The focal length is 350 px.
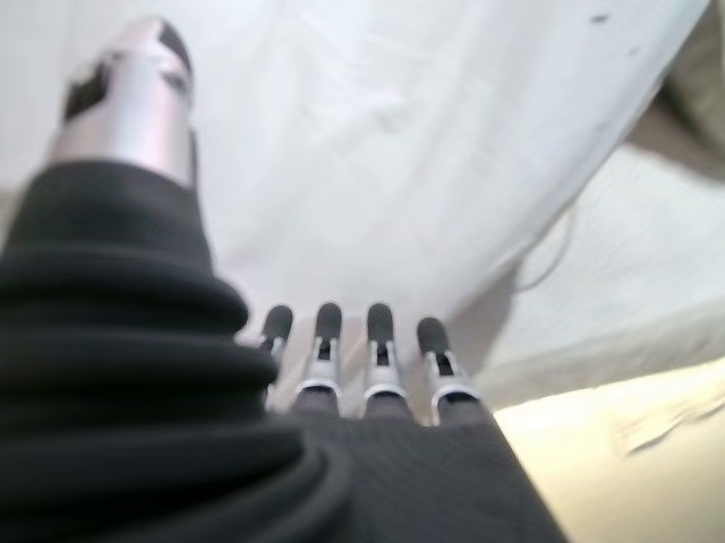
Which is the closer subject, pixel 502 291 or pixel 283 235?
pixel 283 235

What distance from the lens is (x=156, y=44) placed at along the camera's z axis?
3.29 inches

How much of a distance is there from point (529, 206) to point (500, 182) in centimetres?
3.6

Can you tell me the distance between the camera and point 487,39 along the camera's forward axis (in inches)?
13.11

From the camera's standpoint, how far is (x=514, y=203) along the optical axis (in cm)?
32.1

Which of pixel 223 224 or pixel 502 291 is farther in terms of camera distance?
pixel 502 291

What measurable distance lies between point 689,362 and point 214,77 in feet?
2.100

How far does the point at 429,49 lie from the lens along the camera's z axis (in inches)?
12.92

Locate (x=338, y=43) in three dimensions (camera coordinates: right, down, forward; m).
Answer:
(-0.002, -0.180, 0.318)

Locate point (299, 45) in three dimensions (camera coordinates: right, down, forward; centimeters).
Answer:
(-3.5, -17.5, 31.2)

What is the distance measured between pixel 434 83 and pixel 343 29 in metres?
0.093

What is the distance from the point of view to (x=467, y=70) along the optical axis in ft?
1.079

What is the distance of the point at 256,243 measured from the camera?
0.258 meters

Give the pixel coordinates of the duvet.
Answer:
[397, 148]

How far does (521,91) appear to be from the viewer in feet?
1.102

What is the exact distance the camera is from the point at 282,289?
264 millimetres

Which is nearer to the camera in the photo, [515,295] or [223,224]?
[223,224]

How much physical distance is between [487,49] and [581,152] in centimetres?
13.1
